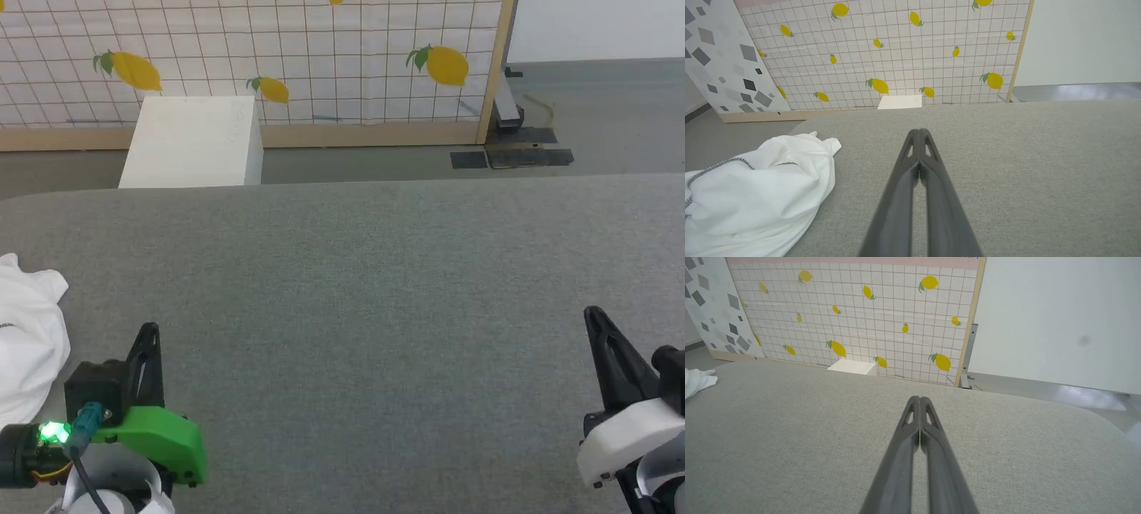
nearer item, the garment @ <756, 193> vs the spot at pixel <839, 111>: The garment @ <756, 193>.
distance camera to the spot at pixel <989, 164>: 27.3 cm.
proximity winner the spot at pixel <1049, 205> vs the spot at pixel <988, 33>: The spot at pixel <1049, 205>.
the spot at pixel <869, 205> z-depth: 23.6 cm.
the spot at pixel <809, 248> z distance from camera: 20.1 cm.
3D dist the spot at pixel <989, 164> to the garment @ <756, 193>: 30.0 cm.
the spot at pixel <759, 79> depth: 95.1 cm.
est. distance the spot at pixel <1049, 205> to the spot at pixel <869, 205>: 23.1 cm.
